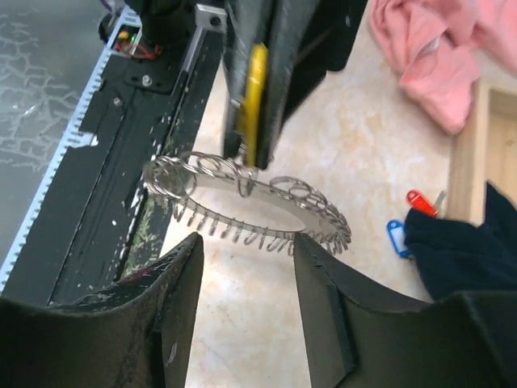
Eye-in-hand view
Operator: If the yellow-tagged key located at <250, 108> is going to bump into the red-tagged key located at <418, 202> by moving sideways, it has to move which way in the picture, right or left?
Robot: right
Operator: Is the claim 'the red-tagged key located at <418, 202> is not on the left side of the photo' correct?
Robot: yes
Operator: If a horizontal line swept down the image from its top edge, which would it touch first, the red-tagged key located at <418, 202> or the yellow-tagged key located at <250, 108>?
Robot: the yellow-tagged key
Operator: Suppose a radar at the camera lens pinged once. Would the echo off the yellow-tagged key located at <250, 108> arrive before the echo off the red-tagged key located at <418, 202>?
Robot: yes
